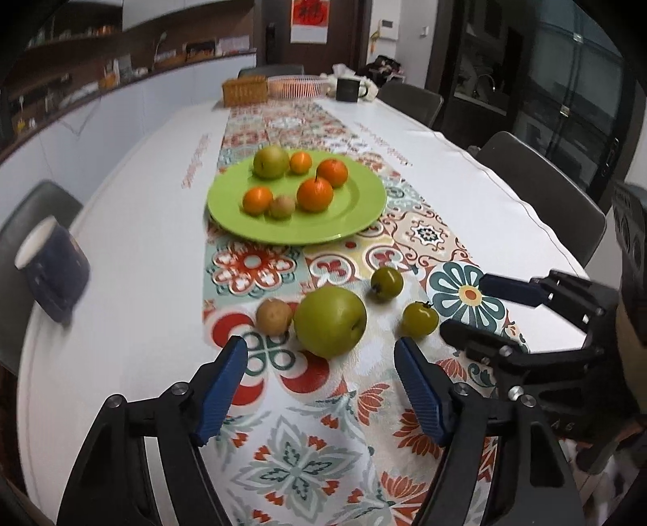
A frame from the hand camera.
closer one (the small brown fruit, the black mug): The small brown fruit.
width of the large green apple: 1.8 inches.
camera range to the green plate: 9.3 inches.
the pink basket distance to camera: 27.8 inches.
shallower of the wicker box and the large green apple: The large green apple.
